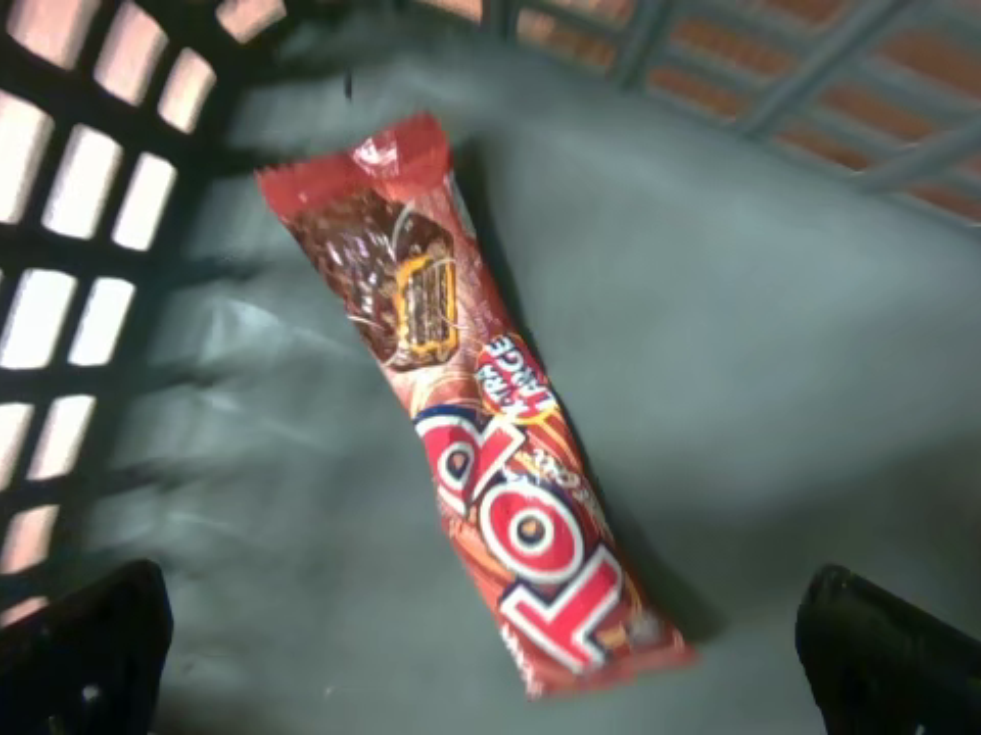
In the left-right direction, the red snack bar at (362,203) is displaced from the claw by 1 inch to the left.
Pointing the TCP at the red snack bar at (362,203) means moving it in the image up.
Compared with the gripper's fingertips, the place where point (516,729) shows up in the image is lower.
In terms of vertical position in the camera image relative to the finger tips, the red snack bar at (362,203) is further up.
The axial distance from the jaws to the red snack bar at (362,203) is 4 inches.
